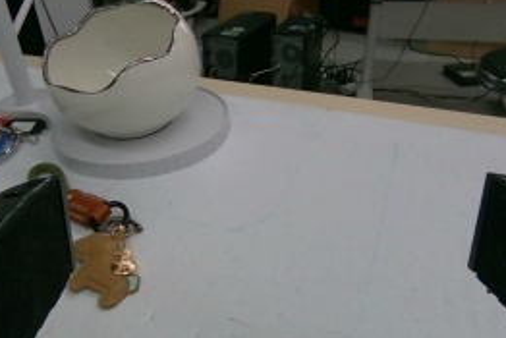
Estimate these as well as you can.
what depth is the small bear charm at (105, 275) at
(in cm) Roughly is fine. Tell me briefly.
Looks like 25 cm.
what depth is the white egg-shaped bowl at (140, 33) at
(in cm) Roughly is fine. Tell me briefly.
Looks like 39 cm.
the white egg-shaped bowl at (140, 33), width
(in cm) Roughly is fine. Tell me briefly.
About 12 cm across.
